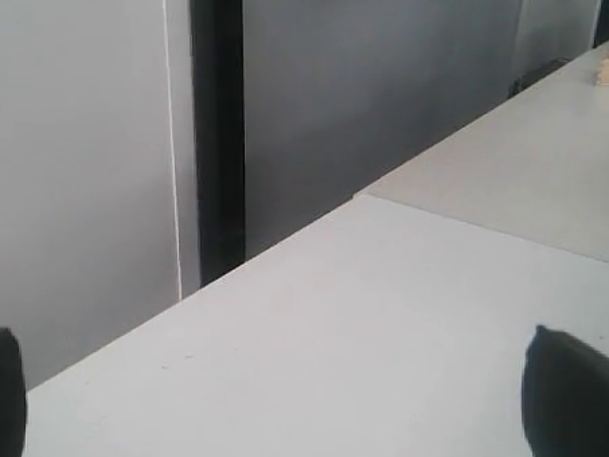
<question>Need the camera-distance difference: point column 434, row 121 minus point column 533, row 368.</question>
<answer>Relative to point column 533, row 368, point column 434, row 121 is further back by 1.70 meters.</answer>
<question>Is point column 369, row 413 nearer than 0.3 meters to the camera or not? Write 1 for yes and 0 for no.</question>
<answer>0</answer>
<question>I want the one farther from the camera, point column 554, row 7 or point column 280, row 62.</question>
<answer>Of point column 554, row 7 and point column 280, row 62, the camera is farther from point column 554, row 7.</answer>
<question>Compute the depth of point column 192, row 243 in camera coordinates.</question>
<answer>The camera is separated from point column 192, row 243 by 1.25 meters.</answer>
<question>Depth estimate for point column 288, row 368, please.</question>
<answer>In camera coordinates, point column 288, row 368 has a depth of 0.58 meters.</answer>
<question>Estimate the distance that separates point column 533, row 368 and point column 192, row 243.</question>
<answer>The vector from point column 533, row 368 to point column 192, row 243 has a length of 1.15 meters.</answer>
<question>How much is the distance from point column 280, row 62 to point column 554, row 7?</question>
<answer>Going straight from point column 280, row 62 to point column 554, row 7 covers 1.57 meters.</answer>
